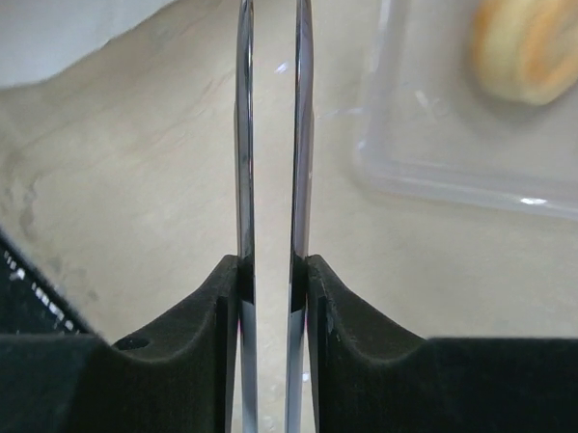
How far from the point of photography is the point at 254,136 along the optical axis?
277 mm

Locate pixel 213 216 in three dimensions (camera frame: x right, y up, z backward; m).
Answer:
(-0.052, 0.000, -0.284)

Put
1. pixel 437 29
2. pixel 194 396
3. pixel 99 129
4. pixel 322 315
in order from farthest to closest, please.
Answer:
pixel 99 129 → pixel 437 29 → pixel 322 315 → pixel 194 396

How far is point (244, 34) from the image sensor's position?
0.269 meters

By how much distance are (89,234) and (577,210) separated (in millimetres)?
327

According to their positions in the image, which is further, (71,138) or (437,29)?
(71,138)

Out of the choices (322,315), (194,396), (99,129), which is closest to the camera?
(194,396)

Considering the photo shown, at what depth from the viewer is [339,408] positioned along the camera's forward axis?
0.069m

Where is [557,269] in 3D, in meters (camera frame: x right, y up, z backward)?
(0.174, -0.034, -0.272)

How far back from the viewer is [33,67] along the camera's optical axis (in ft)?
0.923

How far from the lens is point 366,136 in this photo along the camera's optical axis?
0.891 ft

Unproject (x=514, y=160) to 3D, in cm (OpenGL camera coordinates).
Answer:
(14.3, 3.6, -26.7)

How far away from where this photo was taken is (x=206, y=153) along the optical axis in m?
0.280

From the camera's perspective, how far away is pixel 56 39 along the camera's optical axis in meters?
0.278

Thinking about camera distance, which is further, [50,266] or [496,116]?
[50,266]

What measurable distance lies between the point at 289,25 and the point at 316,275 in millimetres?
203

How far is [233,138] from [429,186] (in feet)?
0.435

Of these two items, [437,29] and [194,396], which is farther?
[437,29]

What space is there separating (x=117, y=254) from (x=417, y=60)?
240 mm

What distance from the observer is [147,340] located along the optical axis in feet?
0.241

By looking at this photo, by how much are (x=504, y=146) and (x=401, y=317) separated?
0.129 meters

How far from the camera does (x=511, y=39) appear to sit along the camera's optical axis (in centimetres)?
20.6

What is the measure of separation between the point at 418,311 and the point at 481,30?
0.567 feet
